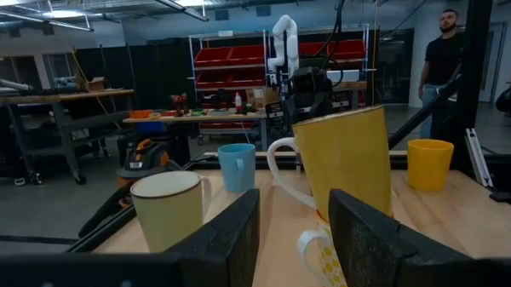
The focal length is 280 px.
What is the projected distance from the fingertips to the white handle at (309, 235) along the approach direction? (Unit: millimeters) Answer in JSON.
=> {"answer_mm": 156}
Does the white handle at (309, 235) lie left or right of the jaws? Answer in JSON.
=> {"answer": "right"}
